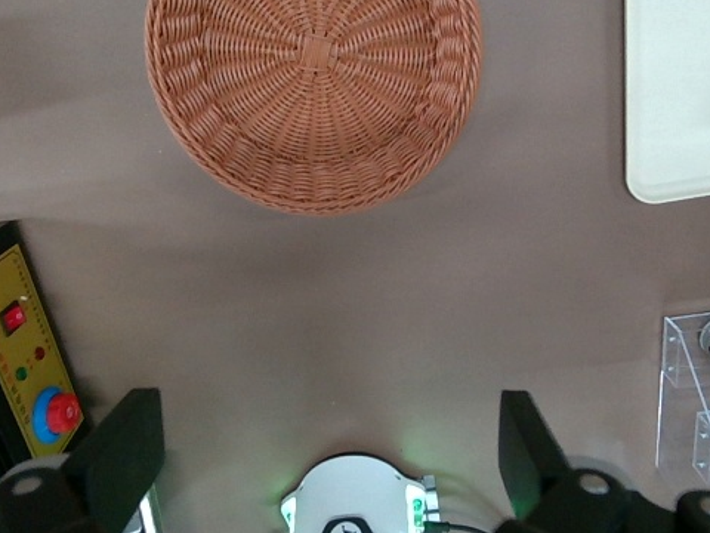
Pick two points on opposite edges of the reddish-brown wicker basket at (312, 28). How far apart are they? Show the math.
Actual span ~ 28.6 cm
Edge pixels: (147, 40), (479, 40)
Span in pixels = 479 - 147 = 332 px
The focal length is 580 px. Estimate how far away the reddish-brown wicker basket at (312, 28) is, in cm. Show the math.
Distance from the camera = focal length * actual span / span in pixels = 580 * 28.6 / 332 = 50.0 cm
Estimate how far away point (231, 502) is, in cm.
74.9
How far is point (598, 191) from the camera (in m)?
0.61
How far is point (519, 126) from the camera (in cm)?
58.0
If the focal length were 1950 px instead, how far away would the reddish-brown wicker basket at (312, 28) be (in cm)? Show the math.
Distance from the camera = focal length * actual span / span in pixels = 1950 * 28.6 / 332 = 168.0 cm
